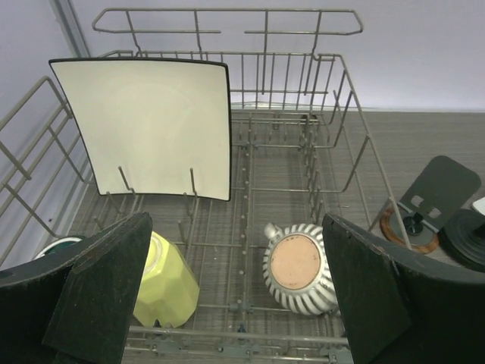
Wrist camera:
Give me the width of the square plate at (152, 117), please. (in inches)
Answer: 8.2 inches
Depth check: which is nearer the camera, the dish rack at (326, 138) or the square plate at (152, 117)?
Answer: the square plate
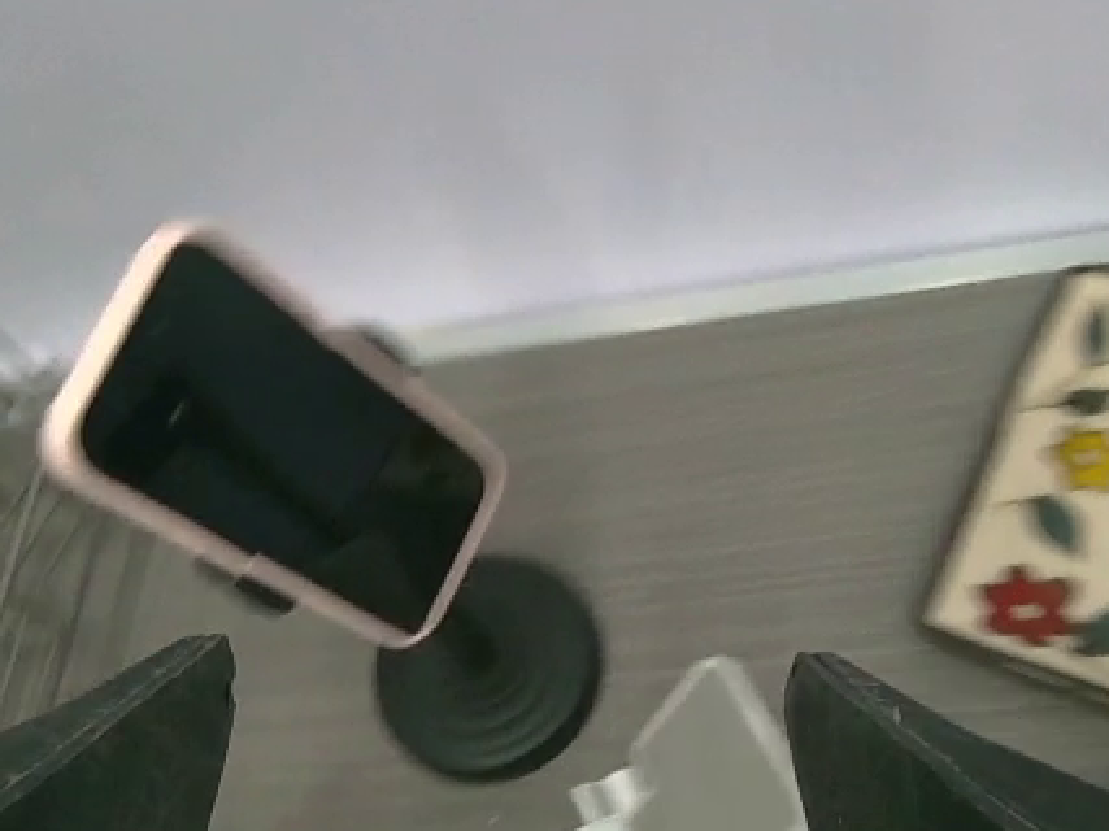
Give me the width of the pink-cased phone at (66, 463), please. (in inches)
Answer: 3.0 inches
Depth check: which is nearer the camera, the pink phone at (263, 437) or the pink-cased phone at (66, 463)?
Answer: the pink-cased phone
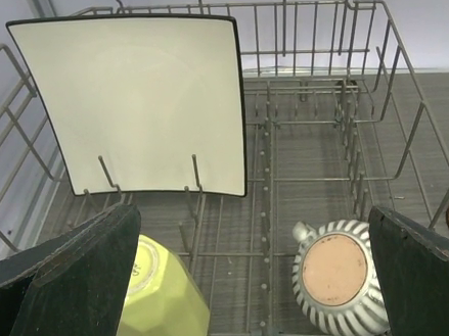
Depth check: which is nearer the camera, the dish rack at (345, 139) or the square plate at (142, 90)?
Answer: the square plate
